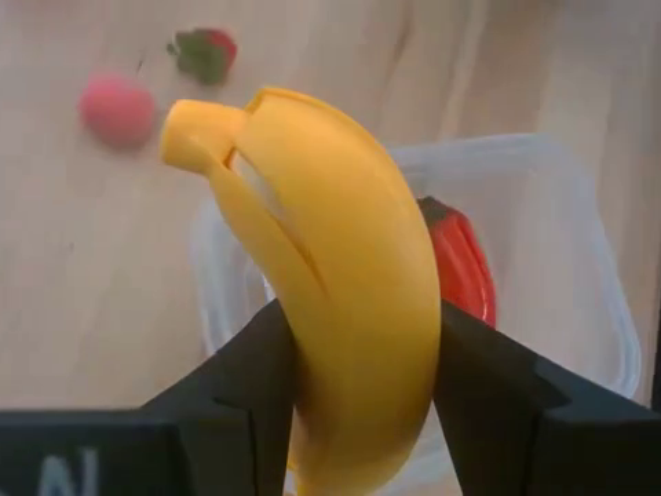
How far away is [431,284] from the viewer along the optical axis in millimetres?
80

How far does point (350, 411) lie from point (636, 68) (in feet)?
1.063

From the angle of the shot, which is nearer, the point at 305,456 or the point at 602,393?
the point at 602,393

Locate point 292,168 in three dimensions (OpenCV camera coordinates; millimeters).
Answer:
(-6, -13, 73)

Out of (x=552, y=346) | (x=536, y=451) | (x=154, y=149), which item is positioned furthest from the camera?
(x=552, y=346)

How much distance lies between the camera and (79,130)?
197 millimetres

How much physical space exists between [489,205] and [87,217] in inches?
8.08

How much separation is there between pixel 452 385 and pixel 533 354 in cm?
1.6

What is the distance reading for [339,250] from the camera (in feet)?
0.242

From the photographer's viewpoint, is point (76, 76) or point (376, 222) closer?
point (376, 222)

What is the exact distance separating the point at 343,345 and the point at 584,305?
9.04 inches

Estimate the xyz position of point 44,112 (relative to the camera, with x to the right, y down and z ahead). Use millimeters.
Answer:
(-130, -62, 194)

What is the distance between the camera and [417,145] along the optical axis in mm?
244

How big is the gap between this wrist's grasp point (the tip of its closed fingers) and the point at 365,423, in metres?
0.029

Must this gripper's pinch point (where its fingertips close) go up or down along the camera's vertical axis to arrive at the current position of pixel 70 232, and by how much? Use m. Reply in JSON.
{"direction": "up", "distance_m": 0.026}

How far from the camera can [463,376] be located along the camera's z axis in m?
0.079

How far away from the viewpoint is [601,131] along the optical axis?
0.281 m

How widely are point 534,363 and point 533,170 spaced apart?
0.218 meters

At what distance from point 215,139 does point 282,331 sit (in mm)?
37

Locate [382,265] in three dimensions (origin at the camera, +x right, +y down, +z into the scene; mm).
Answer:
(8, 3, 75)

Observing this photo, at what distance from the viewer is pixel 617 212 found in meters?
0.275

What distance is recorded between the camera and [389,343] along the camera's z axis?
0.078m

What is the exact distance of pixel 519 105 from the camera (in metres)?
0.267

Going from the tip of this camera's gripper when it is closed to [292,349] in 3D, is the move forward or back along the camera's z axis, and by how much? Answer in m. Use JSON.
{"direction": "back", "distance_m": 0.023}

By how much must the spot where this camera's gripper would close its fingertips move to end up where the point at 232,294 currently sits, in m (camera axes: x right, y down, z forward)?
(-0.051, 0.003, 0.096)

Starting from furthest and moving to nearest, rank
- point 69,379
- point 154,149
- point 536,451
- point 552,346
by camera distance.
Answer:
point 552,346, point 154,149, point 69,379, point 536,451

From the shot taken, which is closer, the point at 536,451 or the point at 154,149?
the point at 536,451
